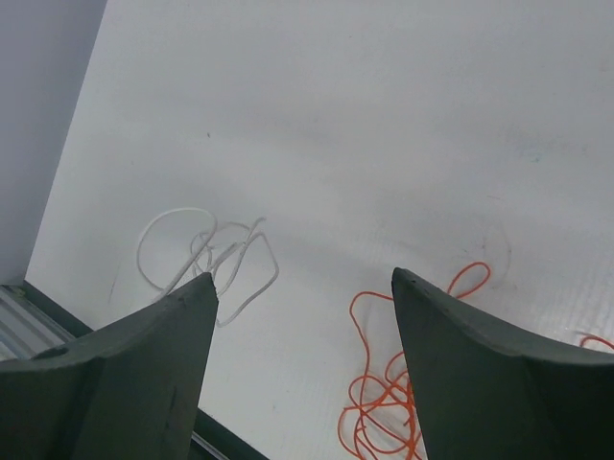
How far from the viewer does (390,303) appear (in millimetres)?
295

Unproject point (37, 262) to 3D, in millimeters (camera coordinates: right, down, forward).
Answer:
(-404, 40, 554)

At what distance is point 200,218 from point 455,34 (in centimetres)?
29.4

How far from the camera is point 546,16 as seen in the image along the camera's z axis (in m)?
0.270

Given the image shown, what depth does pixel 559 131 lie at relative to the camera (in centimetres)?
25.6

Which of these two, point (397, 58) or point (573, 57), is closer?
point (573, 57)

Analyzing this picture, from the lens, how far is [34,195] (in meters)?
0.612

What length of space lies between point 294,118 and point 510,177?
0.199 meters

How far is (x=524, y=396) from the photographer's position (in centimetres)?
6.0

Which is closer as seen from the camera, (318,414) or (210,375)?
(318,414)

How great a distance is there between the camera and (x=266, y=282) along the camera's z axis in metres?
0.352

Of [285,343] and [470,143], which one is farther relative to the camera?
[285,343]

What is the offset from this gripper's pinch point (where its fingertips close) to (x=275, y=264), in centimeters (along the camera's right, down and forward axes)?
(-2.9, 0.9, 20.1)

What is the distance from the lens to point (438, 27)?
30.7cm

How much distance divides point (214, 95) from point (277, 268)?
8.49 inches

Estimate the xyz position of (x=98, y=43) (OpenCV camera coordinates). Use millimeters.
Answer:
(-314, -287, 555)

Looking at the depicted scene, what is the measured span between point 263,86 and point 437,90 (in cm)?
17.8

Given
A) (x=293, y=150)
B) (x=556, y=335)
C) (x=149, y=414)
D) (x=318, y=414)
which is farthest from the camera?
(x=293, y=150)

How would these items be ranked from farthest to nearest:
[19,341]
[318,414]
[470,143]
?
[19,341] > [318,414] > [470,143]

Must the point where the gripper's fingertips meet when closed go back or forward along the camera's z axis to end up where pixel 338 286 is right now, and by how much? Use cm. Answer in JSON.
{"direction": "forward", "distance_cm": 16.9}

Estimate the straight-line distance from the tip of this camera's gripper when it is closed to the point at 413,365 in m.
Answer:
0.051

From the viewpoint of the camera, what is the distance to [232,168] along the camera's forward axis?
15.42 inches

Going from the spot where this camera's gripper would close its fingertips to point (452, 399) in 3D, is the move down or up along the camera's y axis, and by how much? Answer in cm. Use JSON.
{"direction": "down", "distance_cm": 2.3}

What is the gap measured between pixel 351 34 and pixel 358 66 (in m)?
0.035

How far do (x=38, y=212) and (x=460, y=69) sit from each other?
2.201ft

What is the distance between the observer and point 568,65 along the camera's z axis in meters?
0.259

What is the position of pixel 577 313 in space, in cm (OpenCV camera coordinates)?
(17.3, 5.1, 23.8)
